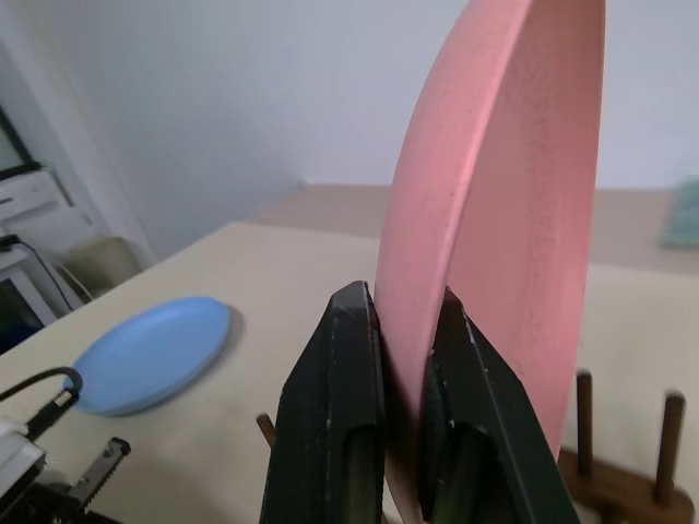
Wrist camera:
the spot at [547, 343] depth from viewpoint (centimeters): 19.6
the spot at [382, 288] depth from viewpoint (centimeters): 7.2
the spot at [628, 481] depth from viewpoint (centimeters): 22.1
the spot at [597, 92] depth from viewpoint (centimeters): 16.5
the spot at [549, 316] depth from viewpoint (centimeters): 19.8
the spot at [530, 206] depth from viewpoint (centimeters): 17.4
